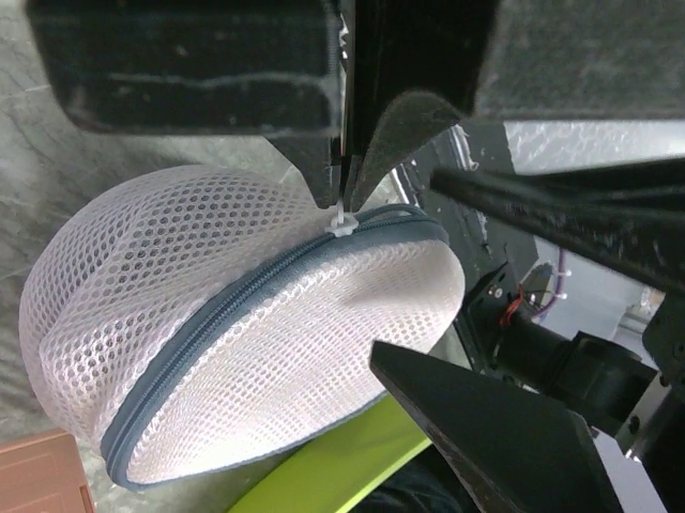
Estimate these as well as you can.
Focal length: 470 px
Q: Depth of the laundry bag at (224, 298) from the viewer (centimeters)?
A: Roughly 13.0 cm.
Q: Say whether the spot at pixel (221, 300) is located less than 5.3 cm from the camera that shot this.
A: No.
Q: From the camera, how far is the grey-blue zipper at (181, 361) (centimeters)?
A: Looks like 12.7 cm.
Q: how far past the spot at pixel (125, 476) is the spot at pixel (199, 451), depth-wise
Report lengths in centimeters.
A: 2.5 cm.
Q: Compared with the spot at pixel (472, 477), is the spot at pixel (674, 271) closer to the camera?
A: Yes.
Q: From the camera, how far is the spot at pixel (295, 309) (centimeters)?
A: Looks like 14.7 cm.
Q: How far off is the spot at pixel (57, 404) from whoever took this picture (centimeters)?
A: 14.6 cm or so.
